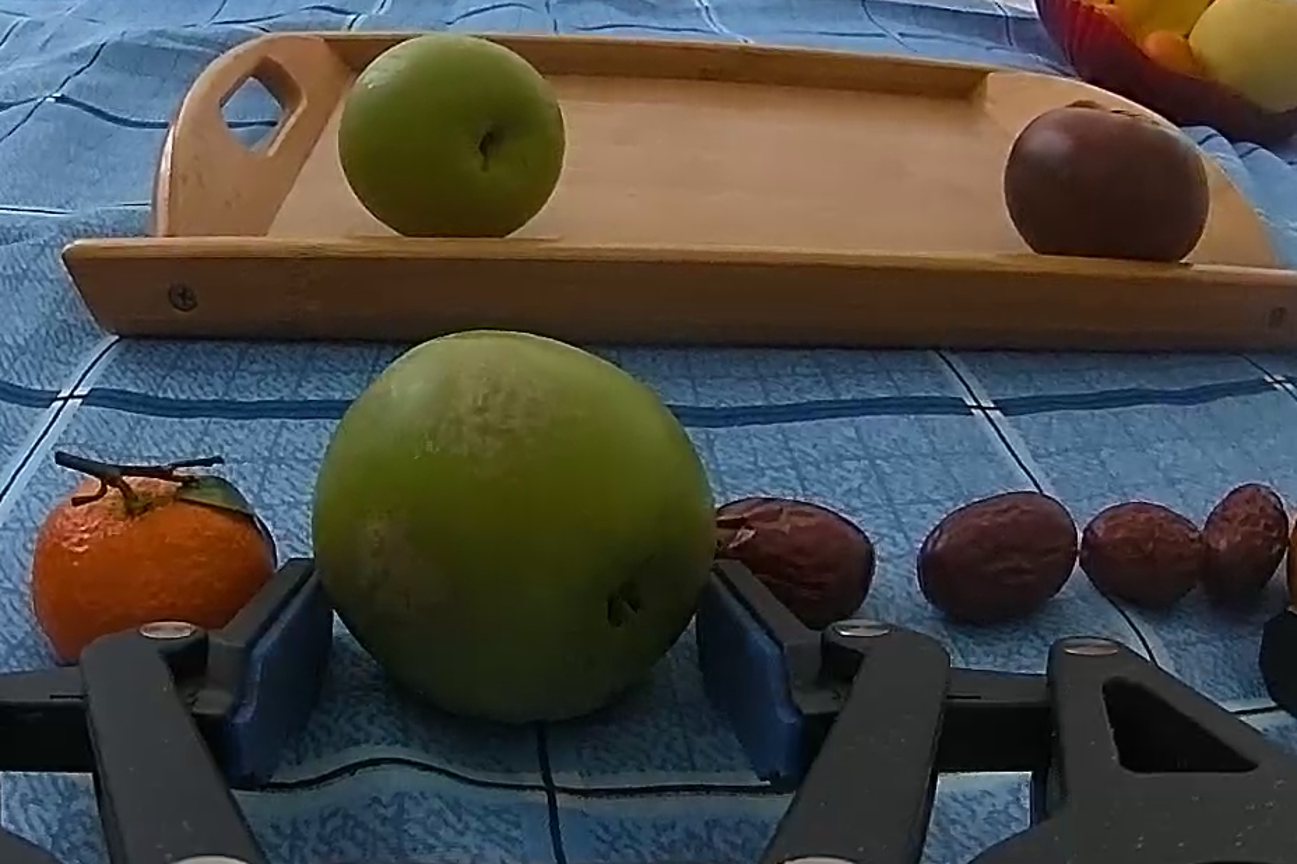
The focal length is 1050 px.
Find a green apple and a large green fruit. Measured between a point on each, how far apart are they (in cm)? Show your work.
Green apple: pixel (450, 137), depth ≈ 26.0 cm
Large green fruit: pixel (512, 526), depth ≈ 12.5 cm
Gap across the image ≈ 7.4 cm
Depth gap = 26.0 − 12.5 = 13.5 cm
Straight-line distance = √(gap across the image² + depth gap²) = √(7.4² + 13.5²) = 15.4 cm
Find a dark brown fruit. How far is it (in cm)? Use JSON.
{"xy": [1107, 181], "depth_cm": 25.8}
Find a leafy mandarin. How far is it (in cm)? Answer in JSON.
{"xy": [150, 561], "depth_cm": 14.2}
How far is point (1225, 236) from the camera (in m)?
0.285
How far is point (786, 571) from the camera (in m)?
0.161
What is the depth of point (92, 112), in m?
0.402
